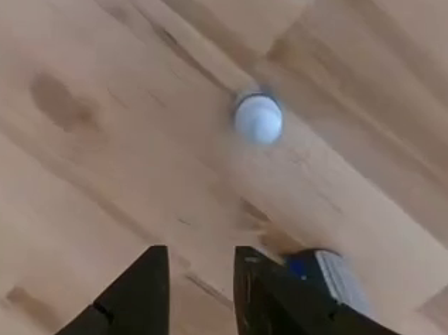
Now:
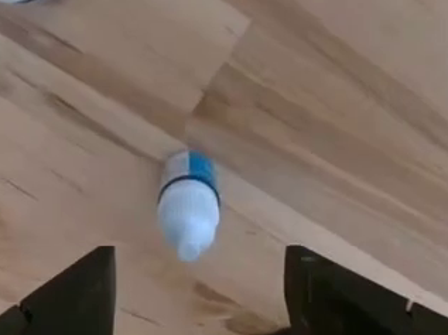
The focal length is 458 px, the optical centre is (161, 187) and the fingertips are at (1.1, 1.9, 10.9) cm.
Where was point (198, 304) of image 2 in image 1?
[240, 219]
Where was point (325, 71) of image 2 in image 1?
[369, 38]
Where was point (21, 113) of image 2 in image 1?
[134, 39]
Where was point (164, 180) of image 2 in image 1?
[233, 108]
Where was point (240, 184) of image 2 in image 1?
[291, 118]
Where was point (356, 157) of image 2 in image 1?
[384, 108]
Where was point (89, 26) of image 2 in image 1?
out of view
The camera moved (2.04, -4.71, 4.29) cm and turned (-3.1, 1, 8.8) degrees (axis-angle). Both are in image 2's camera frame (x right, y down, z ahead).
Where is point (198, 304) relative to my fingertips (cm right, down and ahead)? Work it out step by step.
Same point in image 1: (240, 219)
Lens distortion: small
Corrected for the turn = (240, 219) rotated by (3.1, -1, -8.8) degrees = (234, 182)
Disparity in y = 182 − 304 = -122 px
Pixels from centre = 182 − 187 = -5 px
Depth = (focal length × move down − pixels from centre × move ahead) / disparity = (458 × (-4.71) − (-5) × 4.29) / (-122) = (-2157.18 − (-21.45)) / (-122) = -2135.73 / (-122) = 17.5 cm
Right of the camera = (x − centre x) × depth / focal length = (198 − 161) × 17.5 / 458 = 1.4 cm
Down from the camera = (y − centre y) × depth / focal length = (304 − 187) × 17.5 / 458 = 4.5 cm
Offset = (right, down, depth) − fingertips = (1.4, 4.5, 17.5) − (1.1, 1.9, 10.9) = (0.3, 2.6, 6.6) cm
Is that point where the fingertips would close? no
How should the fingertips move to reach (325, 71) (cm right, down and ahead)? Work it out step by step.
Same point in image 1: (369, 38)
Lens distortion: small
Corrected for the turn = (369, 38) rotated by (3.1, -1, -8.8) degrees = (336, -19)
Disparity in y = -19 − 71 = -90 px
Pixels from centre = -19 − 187 = -206 px
Depth = (focal length × move down − pixels from centre × move ahead) / disparity = (458 × (-4.71) − (-206) × 4.29) / (-90) = (-2157.18 − (-883.74)) / (-90) = -1273.44 / (-90) = 14.1 cm
Right of the camera = (x − centre x) × depth / focal length = (325 − 161) × 14.1 / 458 = 5.0 cm
Down from the camera = (y − centre y) × depth / focal length = (71 − 187) × 14.1 / 458 = -3.6 cm
Offset = (right, down, depth) − fingertips = (5.0, -3.6, 14.1) − (1.1, 1.9, 10.9) = (3.9, -5.5, 3.2) cm
Is that point where the fingertips would close? no
